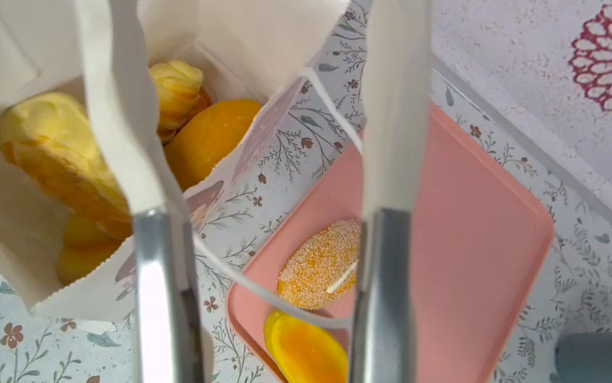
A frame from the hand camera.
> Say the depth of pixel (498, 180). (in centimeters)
56.2 cm
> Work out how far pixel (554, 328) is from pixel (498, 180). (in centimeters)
17.8 cm
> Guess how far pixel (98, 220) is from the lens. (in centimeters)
24.3 cm
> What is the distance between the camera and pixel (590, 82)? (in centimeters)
53.8 cm
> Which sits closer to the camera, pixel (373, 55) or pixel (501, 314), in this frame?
Pixel (373, 55)
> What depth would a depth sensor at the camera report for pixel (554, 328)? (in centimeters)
52.6 cm
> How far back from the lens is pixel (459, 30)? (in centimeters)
58.8 cm
